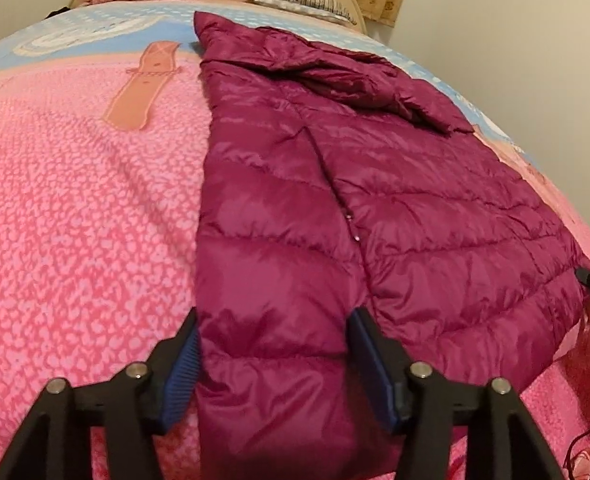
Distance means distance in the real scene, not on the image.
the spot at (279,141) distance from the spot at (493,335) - 0.169 metres
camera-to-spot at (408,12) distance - 1.458 metres
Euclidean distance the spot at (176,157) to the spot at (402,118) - 0.251 metres
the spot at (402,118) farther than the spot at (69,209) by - 0.178 metres
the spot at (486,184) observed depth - 0.258 metres
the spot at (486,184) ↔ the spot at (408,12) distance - 2.033 metres
